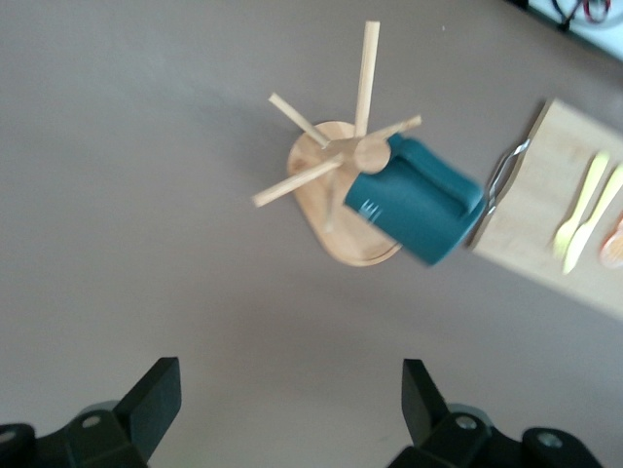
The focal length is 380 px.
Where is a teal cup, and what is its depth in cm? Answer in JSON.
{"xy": [419, 200], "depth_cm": 29.6}
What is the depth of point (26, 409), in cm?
57.7
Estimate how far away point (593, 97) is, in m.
0.544
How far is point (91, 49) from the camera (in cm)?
47.4
